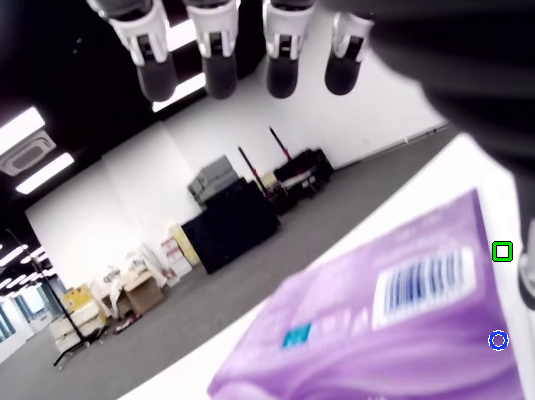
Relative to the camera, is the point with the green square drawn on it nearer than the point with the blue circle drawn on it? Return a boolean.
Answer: False
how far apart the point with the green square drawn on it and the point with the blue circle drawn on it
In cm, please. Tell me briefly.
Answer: Estimated: 15.4 cm.
